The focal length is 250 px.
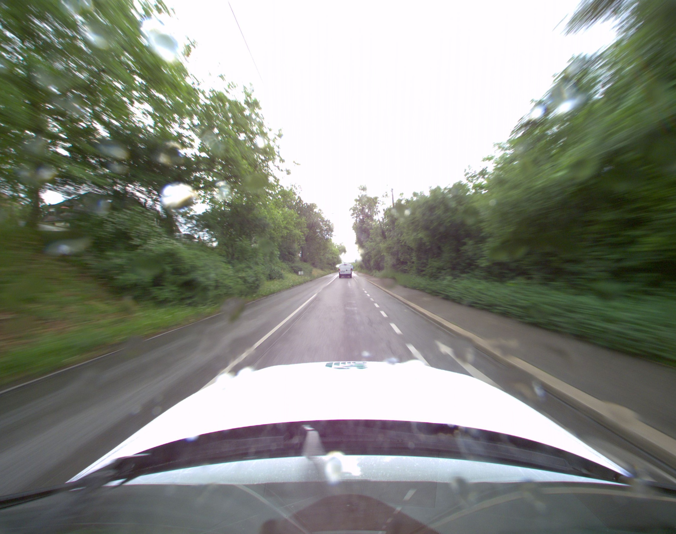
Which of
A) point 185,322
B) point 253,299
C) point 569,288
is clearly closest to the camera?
point 569,288

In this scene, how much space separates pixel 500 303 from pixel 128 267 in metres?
11.9

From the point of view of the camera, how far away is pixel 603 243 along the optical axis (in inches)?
217

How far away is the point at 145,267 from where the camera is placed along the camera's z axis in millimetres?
9834

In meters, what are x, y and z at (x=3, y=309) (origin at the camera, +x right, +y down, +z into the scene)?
(-7.79, 1.01, 5.82)

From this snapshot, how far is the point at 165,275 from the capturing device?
29.8ft

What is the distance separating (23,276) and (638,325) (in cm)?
1364

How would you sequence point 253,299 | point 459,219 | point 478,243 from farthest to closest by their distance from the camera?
point 253,299 → point 459,219 → point 478,243

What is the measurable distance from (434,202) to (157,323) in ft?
34.6

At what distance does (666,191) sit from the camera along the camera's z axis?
13.1 feet

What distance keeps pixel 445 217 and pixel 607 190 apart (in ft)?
18.5

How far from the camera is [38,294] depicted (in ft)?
22.1

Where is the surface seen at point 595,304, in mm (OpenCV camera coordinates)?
(4350, 668, 4352)

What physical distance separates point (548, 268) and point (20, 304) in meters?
13.6

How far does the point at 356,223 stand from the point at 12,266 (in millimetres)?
43459

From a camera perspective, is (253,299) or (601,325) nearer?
(601,325)

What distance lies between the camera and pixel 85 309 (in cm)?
707

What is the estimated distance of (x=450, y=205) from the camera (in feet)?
35.3

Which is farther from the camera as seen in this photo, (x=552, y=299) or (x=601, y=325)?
(x=552, y=299)

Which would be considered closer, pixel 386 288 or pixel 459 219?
pixel 459 219

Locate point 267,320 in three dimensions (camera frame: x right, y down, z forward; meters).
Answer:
(-2.33, 1.69, 7.89)

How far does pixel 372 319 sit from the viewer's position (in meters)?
7.46

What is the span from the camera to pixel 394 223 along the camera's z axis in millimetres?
20510
